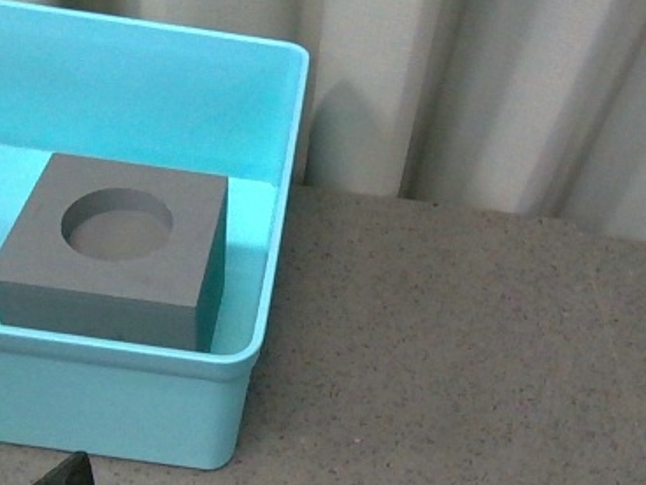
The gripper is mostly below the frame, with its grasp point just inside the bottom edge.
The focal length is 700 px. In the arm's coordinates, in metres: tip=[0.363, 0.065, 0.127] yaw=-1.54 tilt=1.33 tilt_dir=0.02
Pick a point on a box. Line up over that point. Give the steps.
Box: pixel (13, 394)
Spot straight below the gripper: below the picture
Offset right in the picture ≈ -0.119 m
Offset up in the picture ≈ 0.124 m
Picture right, in the arm's axes = (cos(yaw), sin(yaw)) = (cos(-1.54), sin(-1.54)) = (0.031, -1.000)
Picture up, in the arm's axes = (-sin(yaw), cos(yaw)) = (1.000, 0.031)
Move = offset right × picture right + offset up × picture up = -0.119 × (0.031, -1.000) + 0.124 × (1.000, 0.031) = (0.120, 0.123) m
New position = tip + move = (0.363, 0.065) + (0.120, 0.123) = (0.483, 0.188) m
Distance to move = √(0.120² + 0.123²) = 0.172 m
Lined up before the move (within 0.02 m)? 0.172 ≥ 0.02, so no
